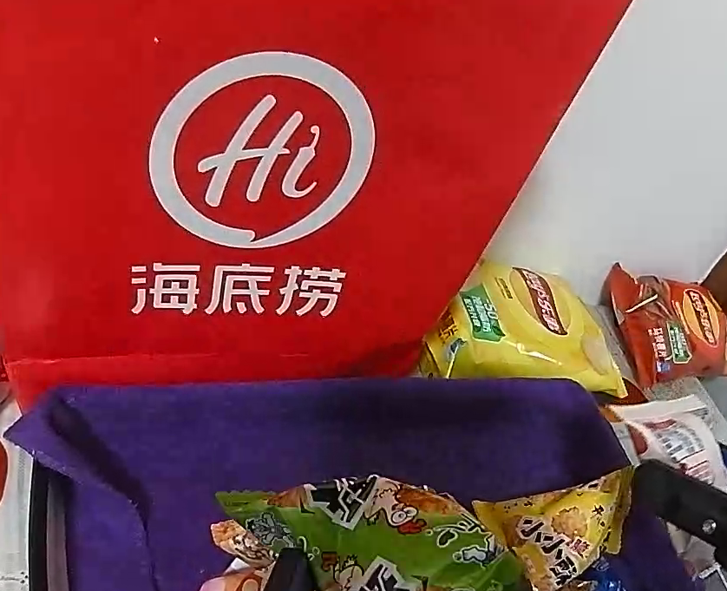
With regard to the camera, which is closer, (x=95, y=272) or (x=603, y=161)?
(x=95, y=272)

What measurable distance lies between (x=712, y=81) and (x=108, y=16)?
16.87 inches

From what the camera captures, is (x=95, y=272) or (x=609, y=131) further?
(x=609, y=131)

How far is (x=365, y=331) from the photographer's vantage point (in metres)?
0.270

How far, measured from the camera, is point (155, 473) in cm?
23.4

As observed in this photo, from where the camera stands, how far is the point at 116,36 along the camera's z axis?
0.143 m

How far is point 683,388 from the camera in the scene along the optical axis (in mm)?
472

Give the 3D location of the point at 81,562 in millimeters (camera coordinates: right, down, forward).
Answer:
(-126, 107, 186)

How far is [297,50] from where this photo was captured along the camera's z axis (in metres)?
0.167

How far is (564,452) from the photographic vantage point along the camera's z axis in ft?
1.050

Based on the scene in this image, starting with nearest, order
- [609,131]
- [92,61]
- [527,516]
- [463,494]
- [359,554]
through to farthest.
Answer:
[359,554] < [92,61] < [527,516] < [463,494] < [609,131]

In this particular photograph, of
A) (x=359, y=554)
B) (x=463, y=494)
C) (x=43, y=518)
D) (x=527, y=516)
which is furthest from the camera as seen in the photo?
(x=463, y=494)

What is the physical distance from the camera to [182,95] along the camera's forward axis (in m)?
0.166

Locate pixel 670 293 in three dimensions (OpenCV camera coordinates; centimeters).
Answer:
(31.4, -1.7, 49.0)

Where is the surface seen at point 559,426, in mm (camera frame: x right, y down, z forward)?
(130, 83, 328)

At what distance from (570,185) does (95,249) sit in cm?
34.5

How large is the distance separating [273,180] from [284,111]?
0.096 ft

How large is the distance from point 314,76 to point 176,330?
0.419 feet

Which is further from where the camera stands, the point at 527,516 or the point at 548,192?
the point at 548,192

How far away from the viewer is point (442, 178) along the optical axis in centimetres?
22.0

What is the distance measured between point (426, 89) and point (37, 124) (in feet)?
0.447

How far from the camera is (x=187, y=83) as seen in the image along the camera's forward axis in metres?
0.164
